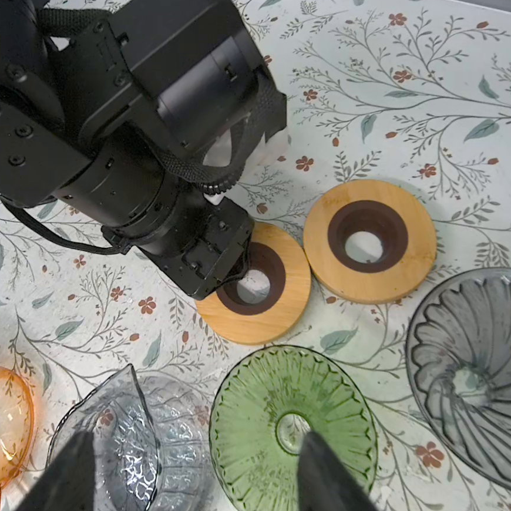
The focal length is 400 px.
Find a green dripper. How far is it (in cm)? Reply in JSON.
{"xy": [257, 409], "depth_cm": 27.6}
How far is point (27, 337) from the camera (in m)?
0.396
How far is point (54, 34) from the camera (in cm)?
18.3
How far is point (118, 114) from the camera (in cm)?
17.8
